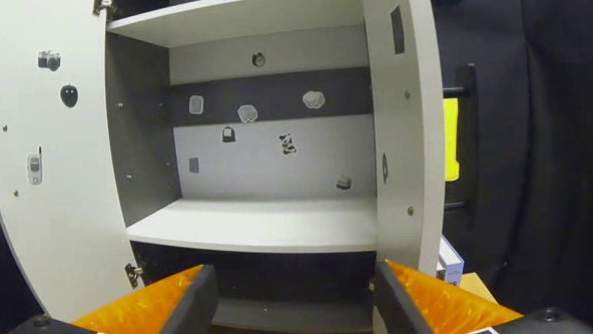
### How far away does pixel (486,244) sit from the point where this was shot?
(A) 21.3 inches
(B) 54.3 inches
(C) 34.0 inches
C

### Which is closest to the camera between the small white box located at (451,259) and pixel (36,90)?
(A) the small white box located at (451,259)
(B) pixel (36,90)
B

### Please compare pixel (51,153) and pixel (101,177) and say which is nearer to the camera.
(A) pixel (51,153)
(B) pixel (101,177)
A

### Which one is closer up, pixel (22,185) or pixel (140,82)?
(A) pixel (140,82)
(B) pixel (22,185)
B

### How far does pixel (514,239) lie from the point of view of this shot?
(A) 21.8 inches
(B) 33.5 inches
B

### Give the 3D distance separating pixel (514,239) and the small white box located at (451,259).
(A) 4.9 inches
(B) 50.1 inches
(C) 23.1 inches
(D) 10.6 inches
C

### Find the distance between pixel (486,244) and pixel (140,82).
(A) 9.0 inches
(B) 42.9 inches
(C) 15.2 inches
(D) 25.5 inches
B

